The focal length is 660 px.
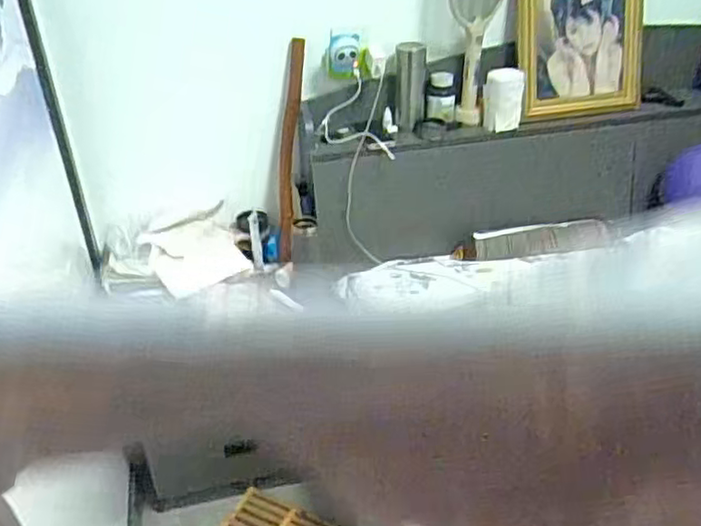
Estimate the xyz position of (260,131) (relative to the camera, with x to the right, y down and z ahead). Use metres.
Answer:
(-0.225, -0.328, 1.655)

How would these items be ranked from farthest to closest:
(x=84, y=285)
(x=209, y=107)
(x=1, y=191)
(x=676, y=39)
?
(x=676, y=39), (x=209, y=107), (x=84, y=285), (x=1, y=191)

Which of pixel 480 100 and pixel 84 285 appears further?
pixel 480 100

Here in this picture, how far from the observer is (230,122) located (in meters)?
1.650

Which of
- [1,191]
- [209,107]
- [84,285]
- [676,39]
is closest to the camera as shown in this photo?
[1,191]

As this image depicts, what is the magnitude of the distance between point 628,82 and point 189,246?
120.8 cm

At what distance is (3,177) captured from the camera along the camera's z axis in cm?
99.0

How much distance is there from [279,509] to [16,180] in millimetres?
1000

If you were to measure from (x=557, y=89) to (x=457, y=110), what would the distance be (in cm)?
26.9

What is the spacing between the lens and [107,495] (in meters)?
1.385

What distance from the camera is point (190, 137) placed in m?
1.655

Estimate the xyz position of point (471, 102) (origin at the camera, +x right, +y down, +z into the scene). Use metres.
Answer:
(0.300, -0.401, 1.655)

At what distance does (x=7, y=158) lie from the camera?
3.379 feet

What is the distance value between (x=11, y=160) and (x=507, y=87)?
1.087 metres

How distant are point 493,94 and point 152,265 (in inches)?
35.85

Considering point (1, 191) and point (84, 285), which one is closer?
point (1, 191)

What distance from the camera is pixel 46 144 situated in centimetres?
131.5

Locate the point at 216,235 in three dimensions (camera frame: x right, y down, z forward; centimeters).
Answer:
(-33.5, -6.9, 164.5)

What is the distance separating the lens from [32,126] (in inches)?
48.01

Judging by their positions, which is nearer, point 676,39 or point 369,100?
point 369,100

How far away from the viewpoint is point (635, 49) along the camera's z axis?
1724 millimetres

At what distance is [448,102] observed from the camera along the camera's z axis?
165.3 centimetres

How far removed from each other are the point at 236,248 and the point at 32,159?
0.586m
